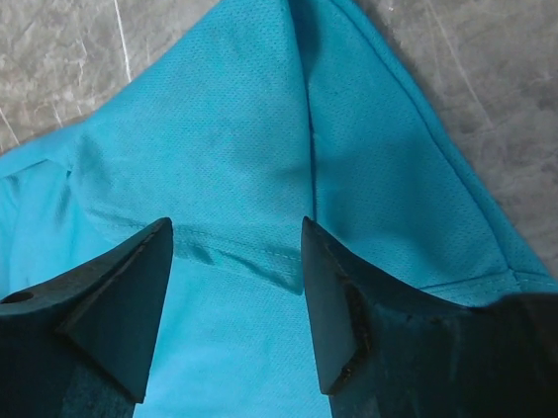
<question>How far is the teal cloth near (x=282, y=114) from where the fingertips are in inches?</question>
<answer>Approximately 1.8 inches</answer>
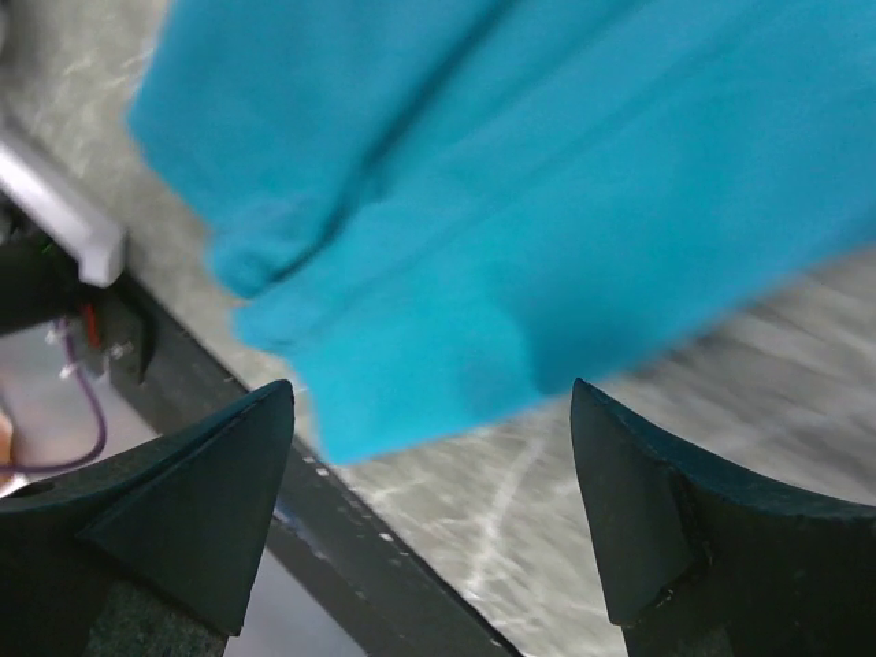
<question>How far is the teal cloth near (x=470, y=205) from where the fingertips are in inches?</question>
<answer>Approximately 2.9 inches</answer>
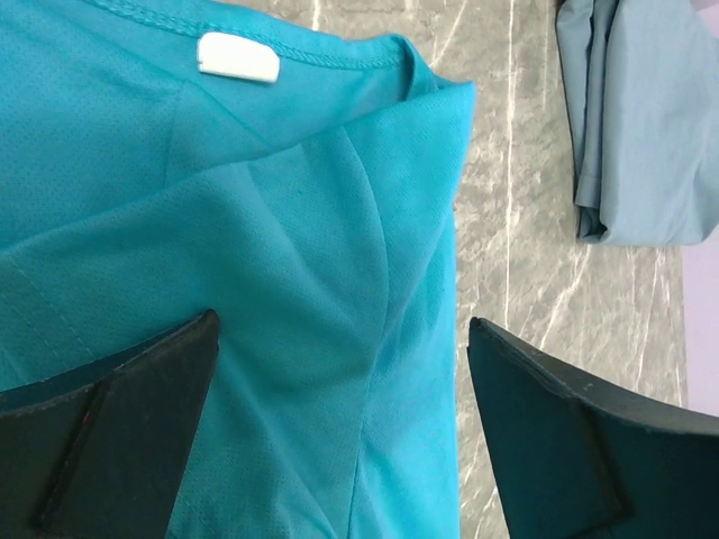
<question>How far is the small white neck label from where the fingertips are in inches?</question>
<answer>Approximately 3.9 inches</answer>
